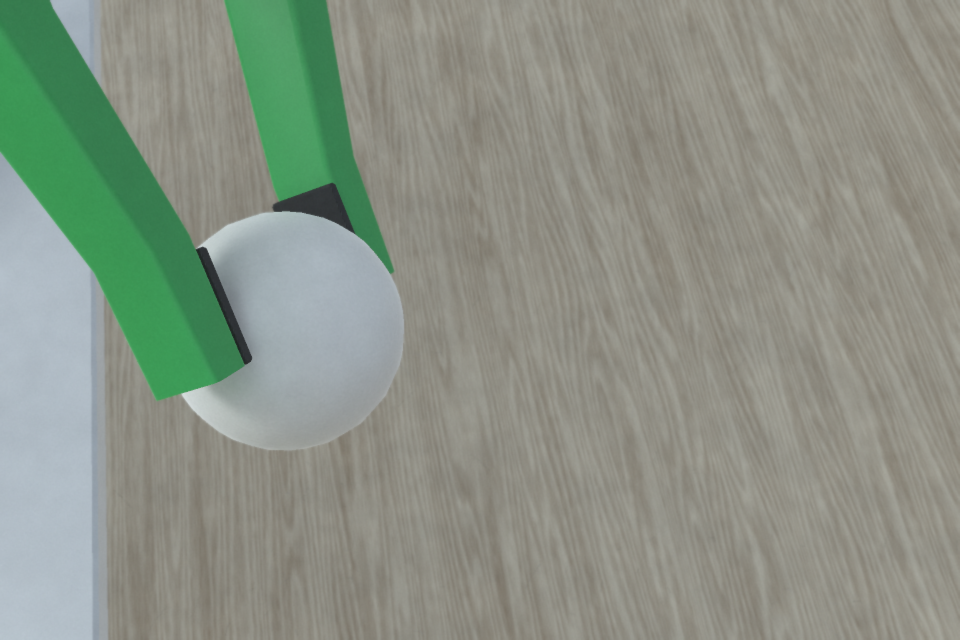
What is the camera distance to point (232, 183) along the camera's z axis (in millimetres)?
2073

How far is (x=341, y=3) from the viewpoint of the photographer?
2299 mm

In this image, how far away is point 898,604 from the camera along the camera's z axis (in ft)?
5.631

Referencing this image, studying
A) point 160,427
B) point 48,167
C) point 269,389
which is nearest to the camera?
point 48,167

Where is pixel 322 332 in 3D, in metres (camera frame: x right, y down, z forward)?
(-0.026, 0.002, 0.292)

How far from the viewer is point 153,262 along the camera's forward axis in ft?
0.904

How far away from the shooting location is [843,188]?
82.63 inches

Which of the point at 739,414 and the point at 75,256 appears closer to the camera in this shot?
the point at 75,256

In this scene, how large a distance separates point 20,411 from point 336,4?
167.1cm

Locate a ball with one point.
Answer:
[302, 331]

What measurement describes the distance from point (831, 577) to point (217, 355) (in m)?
1.527

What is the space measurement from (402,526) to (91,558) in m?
1.122

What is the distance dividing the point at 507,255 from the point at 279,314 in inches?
67.80

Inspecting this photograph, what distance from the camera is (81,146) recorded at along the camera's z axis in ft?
0.872

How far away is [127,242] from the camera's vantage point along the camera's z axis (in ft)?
0.902

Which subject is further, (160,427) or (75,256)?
(160,427)

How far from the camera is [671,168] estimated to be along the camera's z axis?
2112 millimetres

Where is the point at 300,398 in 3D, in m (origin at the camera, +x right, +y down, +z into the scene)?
(-0.030, 0.013, 0.294)
